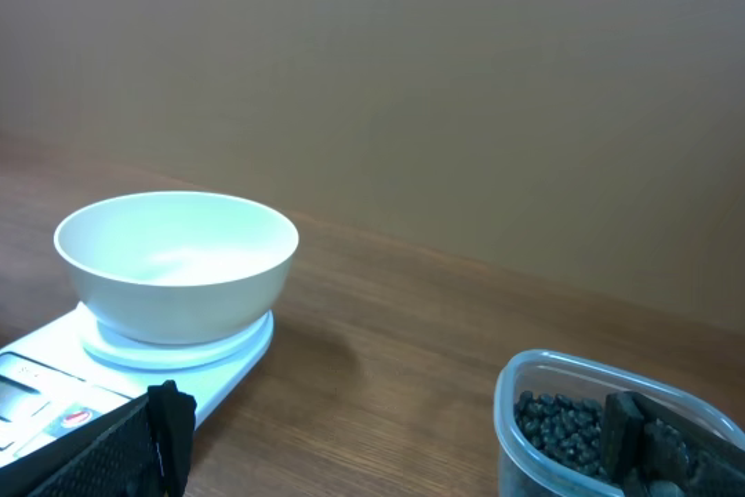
### Is the gripper to the left of the white bowl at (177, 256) in the image? Reply YES or NO.
NO

### how far sideways is the white scale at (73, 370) from the tool tip
Report lengths in inches.
Maybe 8.8 in to the left.

### how far ahead along the gripper direction is the white bowl
Report lengths in inches.
11.5 in forward.

